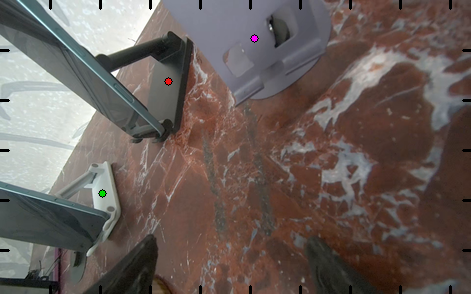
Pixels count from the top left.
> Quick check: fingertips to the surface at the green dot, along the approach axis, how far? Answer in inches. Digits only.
5.8
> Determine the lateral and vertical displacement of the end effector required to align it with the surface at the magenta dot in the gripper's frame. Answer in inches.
0.6 to the right and 3.8 up
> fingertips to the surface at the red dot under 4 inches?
no
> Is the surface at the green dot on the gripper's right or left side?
left
